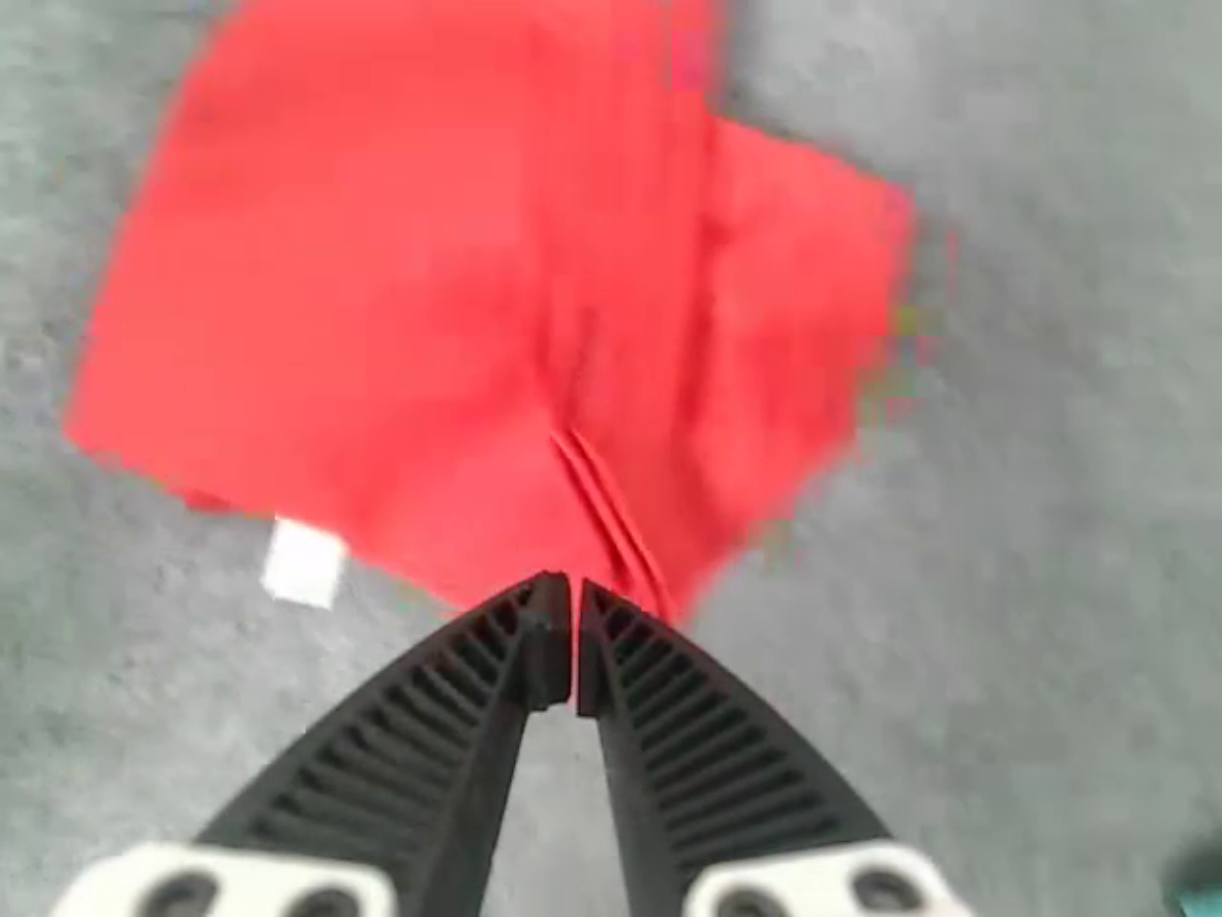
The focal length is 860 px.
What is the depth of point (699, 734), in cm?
9.8
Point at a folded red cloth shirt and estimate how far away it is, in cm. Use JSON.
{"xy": [480, 304], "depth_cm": 21.2}
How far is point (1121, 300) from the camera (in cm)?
23.4
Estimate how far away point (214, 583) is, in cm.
23.2
